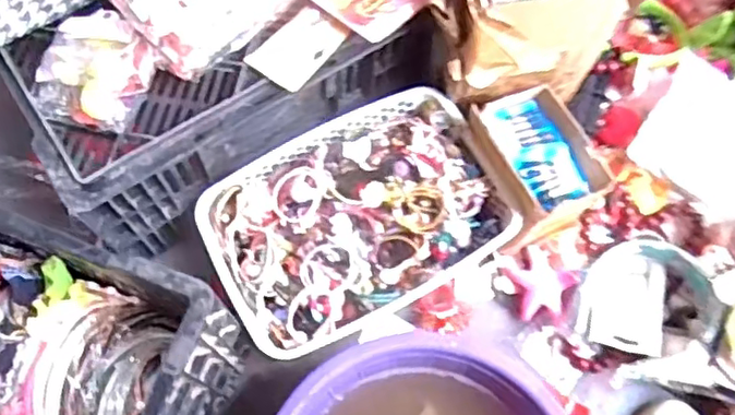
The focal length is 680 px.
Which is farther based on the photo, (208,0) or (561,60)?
(561,60)

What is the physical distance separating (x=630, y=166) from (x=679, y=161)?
0.055 metres

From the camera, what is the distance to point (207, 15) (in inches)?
22.58

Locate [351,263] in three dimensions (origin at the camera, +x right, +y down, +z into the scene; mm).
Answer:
(-15, 54, 649)

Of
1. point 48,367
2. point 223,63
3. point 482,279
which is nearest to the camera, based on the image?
point 48,367

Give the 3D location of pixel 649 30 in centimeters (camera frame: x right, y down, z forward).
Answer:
(36.3, -22.8, 87.2)

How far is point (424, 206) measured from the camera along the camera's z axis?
2.262ft

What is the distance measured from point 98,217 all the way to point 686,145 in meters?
0.631

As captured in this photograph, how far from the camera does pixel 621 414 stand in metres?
0.706

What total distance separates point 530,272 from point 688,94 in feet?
0.891

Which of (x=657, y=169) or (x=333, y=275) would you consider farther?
(x=657, y=169)

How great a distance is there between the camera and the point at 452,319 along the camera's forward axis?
72.1cm

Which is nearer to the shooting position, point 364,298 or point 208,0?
point 208,0

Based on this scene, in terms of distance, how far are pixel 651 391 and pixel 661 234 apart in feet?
0.595

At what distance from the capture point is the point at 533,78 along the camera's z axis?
699mm

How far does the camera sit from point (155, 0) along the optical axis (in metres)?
0.561

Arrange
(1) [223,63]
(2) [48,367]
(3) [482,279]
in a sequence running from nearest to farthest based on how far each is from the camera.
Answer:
(2) [48,367]
(1) [223,63]
(3) [482,279]

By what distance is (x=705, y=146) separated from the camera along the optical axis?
0.772 m

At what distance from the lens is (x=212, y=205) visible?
678 millimetres

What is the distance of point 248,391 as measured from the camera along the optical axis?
2.301ft

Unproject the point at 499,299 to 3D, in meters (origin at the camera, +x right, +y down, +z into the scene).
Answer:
(0.146, 0.101, 0.746)

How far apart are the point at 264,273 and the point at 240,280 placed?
0.077 ft

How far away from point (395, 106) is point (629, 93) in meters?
0.294
